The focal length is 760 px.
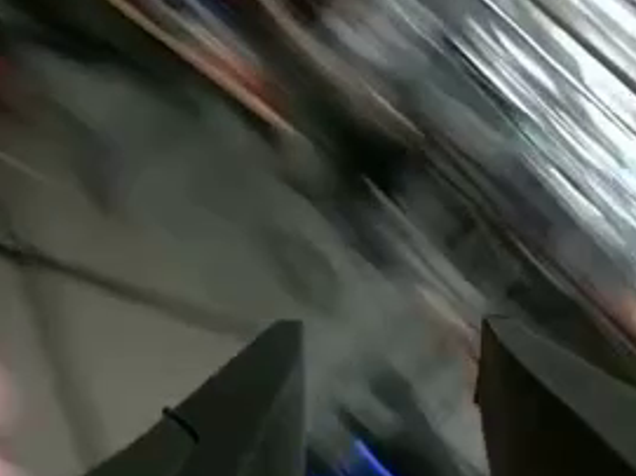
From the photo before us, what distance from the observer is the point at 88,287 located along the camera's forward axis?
2.676m

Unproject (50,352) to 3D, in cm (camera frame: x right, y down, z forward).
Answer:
(-79.9, 34.2, 226.3)

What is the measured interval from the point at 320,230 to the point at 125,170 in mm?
1272

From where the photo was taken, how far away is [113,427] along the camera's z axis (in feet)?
7.375

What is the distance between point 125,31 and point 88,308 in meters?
1.386

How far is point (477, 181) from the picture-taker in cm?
415.5

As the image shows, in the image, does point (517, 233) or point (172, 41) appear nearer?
point (172, 41)

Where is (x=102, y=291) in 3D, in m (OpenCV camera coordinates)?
(-0.779, 0.193, 2.735)

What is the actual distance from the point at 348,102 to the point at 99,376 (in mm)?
2536

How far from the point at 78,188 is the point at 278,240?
160.3 centimetres

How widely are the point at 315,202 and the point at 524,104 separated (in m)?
1.303

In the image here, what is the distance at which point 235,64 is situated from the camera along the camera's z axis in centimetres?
313.4

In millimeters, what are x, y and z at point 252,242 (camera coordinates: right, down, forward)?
(-385, 25, 4422)

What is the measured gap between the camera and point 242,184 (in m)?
4.605

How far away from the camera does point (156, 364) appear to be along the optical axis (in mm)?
2683

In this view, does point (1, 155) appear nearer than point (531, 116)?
Yes

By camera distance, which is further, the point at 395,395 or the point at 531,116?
the point at 531,116

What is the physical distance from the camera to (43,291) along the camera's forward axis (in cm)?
244.8

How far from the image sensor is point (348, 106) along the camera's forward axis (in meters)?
4.416

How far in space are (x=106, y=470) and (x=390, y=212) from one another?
14.138 feet

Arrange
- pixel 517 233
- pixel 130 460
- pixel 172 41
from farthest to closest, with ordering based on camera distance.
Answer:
pixel 517 233, pixel 172 41, pixel 130 460

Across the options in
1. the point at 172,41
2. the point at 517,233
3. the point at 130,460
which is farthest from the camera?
the point at 517,233

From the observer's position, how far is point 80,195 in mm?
3108
